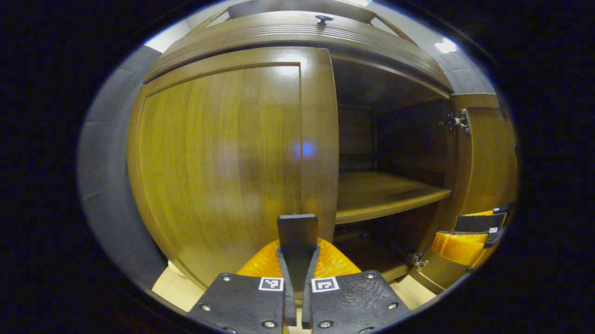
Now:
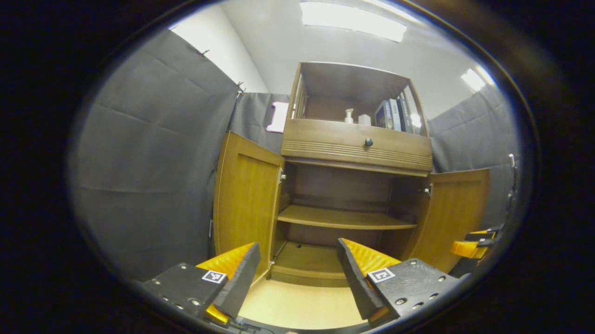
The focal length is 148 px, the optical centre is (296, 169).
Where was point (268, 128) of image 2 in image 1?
hidden
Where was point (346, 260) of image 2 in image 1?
on the gripper
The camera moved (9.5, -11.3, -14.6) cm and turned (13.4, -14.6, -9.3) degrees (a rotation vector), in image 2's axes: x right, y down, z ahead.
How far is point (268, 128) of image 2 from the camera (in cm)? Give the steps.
In image 1: hidden, so can't triangulate
Depth ~ 121.5 cm
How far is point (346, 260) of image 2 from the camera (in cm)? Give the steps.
In image 1: it moves with the camera, so can't triangulate
Depth ~ 10.7 cm
